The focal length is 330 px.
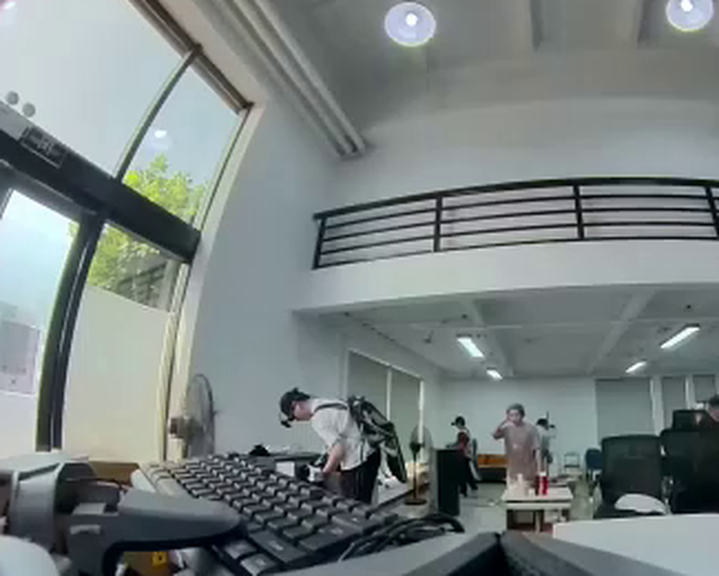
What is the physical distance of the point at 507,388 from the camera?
18.997ft

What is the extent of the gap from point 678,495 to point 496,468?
509.9 centimetres

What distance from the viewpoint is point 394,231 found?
12.799ft

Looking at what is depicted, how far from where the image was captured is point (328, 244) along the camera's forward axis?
4.334 metres

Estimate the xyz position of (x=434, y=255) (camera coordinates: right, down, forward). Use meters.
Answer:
(0.711, -0.327, 3.292)

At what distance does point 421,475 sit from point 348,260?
402.0 centimetres

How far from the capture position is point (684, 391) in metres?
3.803

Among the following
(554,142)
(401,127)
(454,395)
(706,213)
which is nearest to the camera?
(706,213)

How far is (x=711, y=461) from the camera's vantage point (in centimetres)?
118.4

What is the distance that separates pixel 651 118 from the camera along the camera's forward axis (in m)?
2.824

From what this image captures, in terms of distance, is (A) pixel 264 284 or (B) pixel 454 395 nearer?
(A) pixel 264 284

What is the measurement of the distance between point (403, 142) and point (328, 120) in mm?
974

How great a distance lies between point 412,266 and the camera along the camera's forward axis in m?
3.378

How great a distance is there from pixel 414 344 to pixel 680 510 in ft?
15.410

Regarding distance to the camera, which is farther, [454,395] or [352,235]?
[454,395]

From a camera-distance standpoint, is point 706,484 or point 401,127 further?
point 401,127

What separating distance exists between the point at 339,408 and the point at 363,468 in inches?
19.04

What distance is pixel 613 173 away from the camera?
2850mm

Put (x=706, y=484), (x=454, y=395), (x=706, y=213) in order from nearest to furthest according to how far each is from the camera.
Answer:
(x=706, y=484) → (x=706, y=213) → (x=454, y=395)

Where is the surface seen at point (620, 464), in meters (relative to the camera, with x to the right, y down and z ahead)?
(1.784, 1.228, 1.632)

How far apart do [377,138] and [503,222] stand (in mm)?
2250

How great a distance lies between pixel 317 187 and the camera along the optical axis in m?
4.560

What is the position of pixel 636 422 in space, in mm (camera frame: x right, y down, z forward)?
(4778, 2268, 4165)
